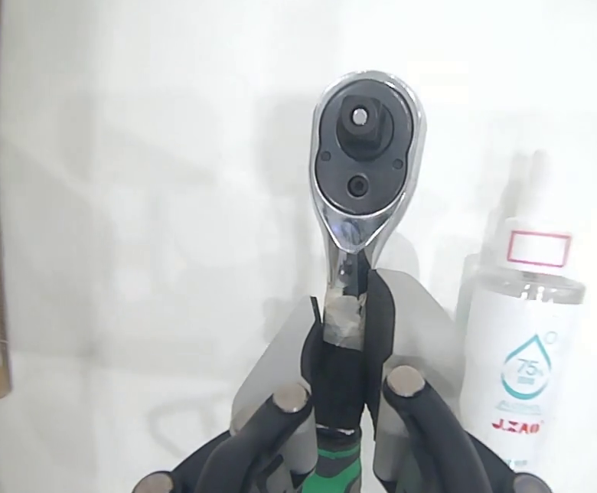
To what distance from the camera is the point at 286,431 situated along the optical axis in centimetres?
7.7

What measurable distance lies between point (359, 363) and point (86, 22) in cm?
19.1

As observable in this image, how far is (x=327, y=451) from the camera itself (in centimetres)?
11.1

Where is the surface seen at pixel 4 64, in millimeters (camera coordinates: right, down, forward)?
(-142, -88, 199)

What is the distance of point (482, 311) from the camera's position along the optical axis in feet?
0.419

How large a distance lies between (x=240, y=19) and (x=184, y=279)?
0.117 metres

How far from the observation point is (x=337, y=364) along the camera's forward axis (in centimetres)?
11.2

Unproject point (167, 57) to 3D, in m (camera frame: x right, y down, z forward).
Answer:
(-0.057, -0.082, 0.175)

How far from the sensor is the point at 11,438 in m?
0.232

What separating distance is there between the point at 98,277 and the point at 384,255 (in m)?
0.142

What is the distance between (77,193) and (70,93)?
0.150 feet

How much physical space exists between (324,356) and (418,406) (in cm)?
4.2

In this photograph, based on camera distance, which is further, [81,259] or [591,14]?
[81,259]

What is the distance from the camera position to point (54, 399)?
8.62 inches

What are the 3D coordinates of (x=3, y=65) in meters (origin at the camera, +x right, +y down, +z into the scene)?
(-0.143, -0.088, 0.199)

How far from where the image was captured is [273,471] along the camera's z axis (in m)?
0.076

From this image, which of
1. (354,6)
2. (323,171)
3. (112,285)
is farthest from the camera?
(112,285)

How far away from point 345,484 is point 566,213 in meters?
0.134

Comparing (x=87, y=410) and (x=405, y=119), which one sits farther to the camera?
(x=87, y=410)

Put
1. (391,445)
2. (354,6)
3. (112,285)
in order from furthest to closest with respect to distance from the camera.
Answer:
(112,285)
(354,6)
(391,445)

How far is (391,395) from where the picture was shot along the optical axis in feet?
0.258

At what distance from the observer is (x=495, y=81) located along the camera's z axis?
0.457ft

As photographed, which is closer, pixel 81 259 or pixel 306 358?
pixel 306 358
